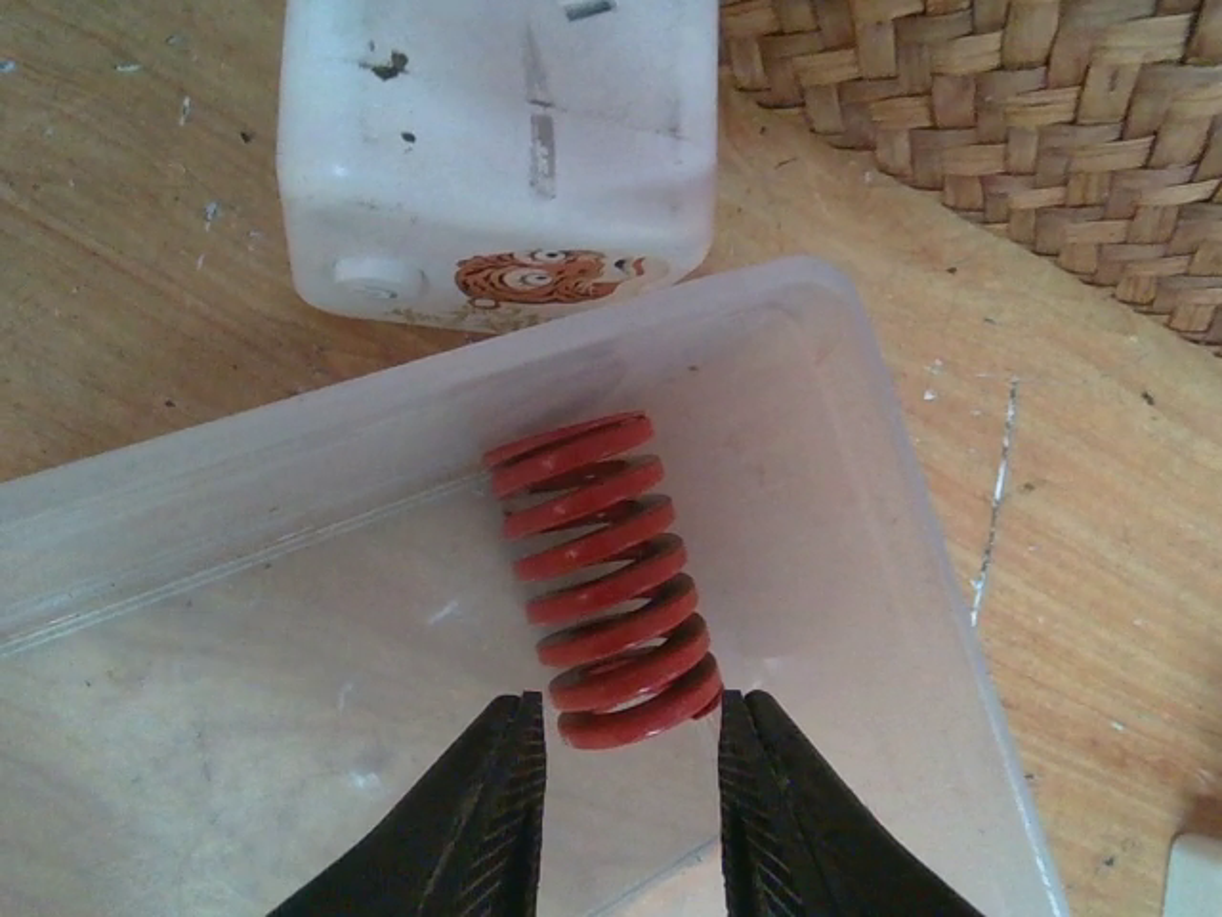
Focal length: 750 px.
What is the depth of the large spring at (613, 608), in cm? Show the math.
Actual size ≈ 4.9 cm
Endpoints: (564, 429), (648, 737)
Size in the image = √((648 − 564)² + (737 − 429)²) = 319 px
Depth = focal length × actual size / size in the image = 750 × 4.9 / 319 = 11.5 cm
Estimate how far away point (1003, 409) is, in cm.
19.2
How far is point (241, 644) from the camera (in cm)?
12.4
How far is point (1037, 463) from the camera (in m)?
0.20
